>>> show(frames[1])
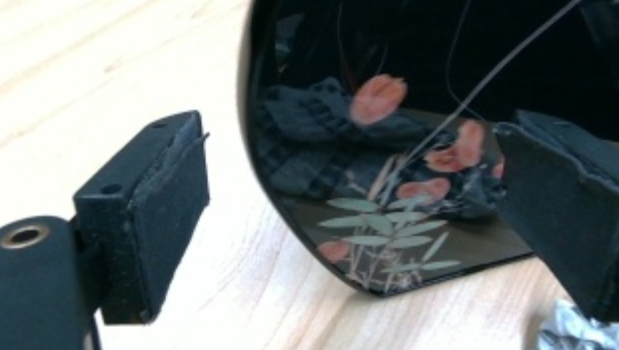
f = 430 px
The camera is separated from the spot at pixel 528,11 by 4.8 inches.
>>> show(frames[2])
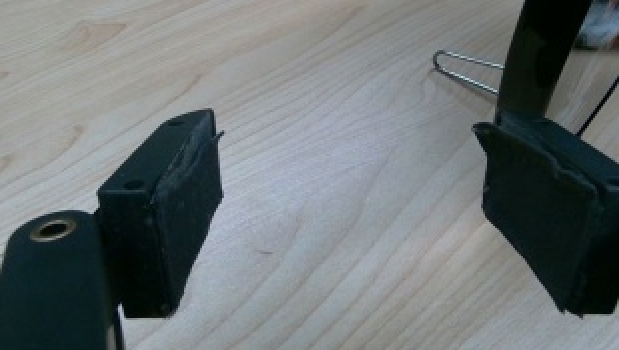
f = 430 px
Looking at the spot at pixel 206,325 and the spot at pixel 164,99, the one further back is the spot at pixel 164,99.
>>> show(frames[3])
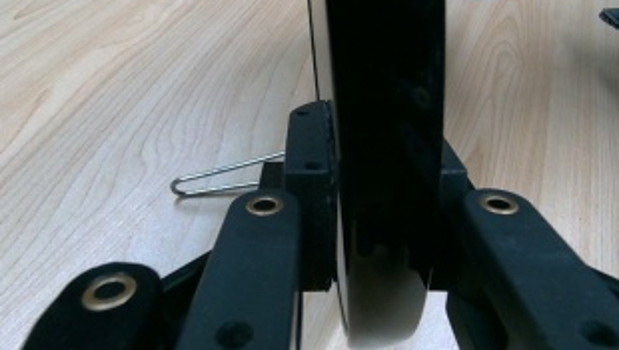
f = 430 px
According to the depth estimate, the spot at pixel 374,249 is 3.0 inches from the camera.
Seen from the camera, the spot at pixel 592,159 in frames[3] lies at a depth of 9.9 inches.
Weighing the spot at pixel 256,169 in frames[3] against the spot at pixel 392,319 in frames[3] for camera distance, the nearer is the spot at pixel 392,319 in frames[3].
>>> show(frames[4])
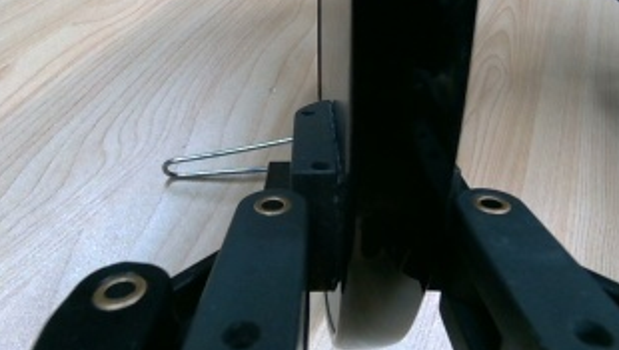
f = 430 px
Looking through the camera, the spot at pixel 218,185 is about 8.1 inches away.
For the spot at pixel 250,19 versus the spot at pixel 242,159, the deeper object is the spot at pixel 250,19.
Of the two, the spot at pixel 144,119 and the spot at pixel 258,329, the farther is the spot at pixel 144,119.
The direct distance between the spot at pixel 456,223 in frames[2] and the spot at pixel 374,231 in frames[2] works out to 1.5 inches.
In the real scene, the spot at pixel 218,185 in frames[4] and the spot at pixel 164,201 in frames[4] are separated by 1.0 inches, point to point.
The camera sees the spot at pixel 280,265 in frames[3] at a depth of 2.5 inches.
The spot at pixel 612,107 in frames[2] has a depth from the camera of 9.0 inches.
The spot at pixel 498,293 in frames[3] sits 2.4 inches from the camera.
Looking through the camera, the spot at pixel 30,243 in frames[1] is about 2.7 inches away.
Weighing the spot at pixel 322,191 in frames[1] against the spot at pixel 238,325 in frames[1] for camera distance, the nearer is the spot at pixel 322,191 in frames[1].
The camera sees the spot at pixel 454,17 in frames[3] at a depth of 12.8 inches.
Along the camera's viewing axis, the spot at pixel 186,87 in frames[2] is 9.0 inches out.
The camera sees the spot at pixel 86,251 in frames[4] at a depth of 7.0 inches.
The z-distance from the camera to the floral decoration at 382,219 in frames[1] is 6.2 inches.
